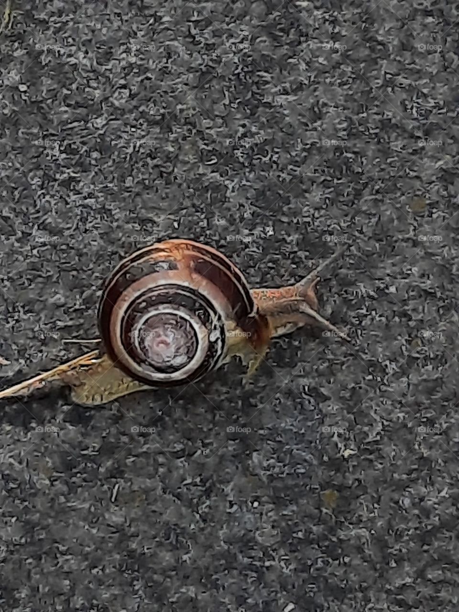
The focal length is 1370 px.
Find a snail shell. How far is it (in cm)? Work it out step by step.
Location: (176, 312)
Edges: (99, 326), (252, 299)
Apparent size = √((252 − 99)² + (326 − 299)²) = 155 px
Actual size ≈ 2.1 cm
Depth = focal length × actual size / apparent size = 1370 × 2.1 / 155 = 18.6 cm
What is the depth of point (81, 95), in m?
0.20
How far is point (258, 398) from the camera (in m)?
0.20
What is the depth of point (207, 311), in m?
0.18
